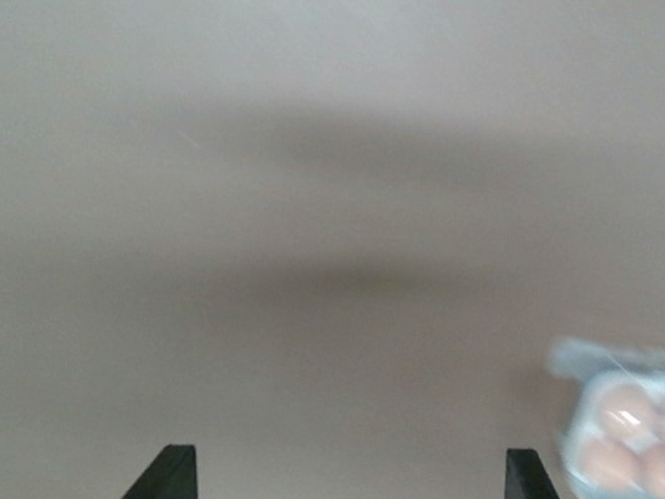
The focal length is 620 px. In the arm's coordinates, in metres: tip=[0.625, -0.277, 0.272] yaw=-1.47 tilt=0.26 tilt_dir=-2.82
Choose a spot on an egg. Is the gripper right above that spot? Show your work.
Egg: pixel (606, 463)
Going straight down, the gripper lands at: (351, 189)
Offset right in the picture: about 0.182 m
Offset up in the picture: about -0.203 m
Picture right, in the arm's axes = (cos(yaw), sin(yaw)) = (cos(-1.47), sin(-1.47)) = (0.101, -0.995)
Picture up, in the arm's axes = (-sin(yaw), cos(yaw)) = (0.995, 0.101)
Move = offset right * picture right + offset up * picture up = 0.182 * (0.101, -0.995) + (-0.203) * (0.995, 0.101) = (-0.184, -0.202) m
Goal = tip + move = (0.625, -0.277) + (-0.184, -0.202) = (0.441, -0.479) m
Distance to move = sqrt((-0.184)^2 + (-0.202)^2) = 0.273 m
Lined up (within 0.02 m)? 0.273 >= 0.02, so no
